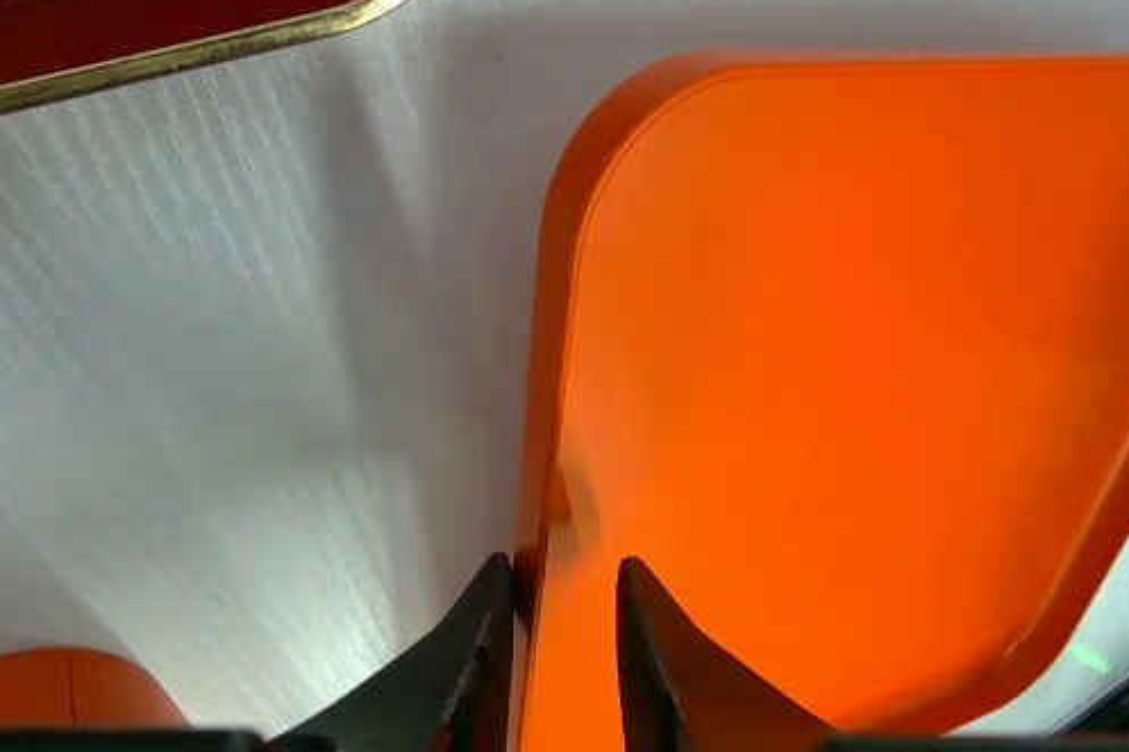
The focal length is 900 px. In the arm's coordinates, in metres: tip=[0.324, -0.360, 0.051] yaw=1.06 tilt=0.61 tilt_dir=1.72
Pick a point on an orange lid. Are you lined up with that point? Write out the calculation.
Orange lid: at (866, 312)
Where the gripper would land if lowered straight down: (484, 487)
Gap right in the image: about 0.068 m
Gap up in the image: about 0.032 m
Image right, in the arm's axes = (cos(yaw), sin(yaw)) = (cos(1.06), sin(1.06)) = (0.489, 0.872)
Image up, in the arm's axes = (-sin(yaw), cos(yaw)) = (-0.872, 0.489)
Move = gap right * image right + gap up * image up = 0.068 * (0.489, 0.872) + 0.032 * (-0.872, 0.489) = (0.005, 0.075) m
Goal = tip + move = (0.324, -0.360) + (0.005, 0.075) = (0.329, -0.285) m
Length of the move = sqrt(0.005^2 + 0.075^2) = 0.075 m
Lined up (within 0.02 m)? 0.075 >= 0.02, so no
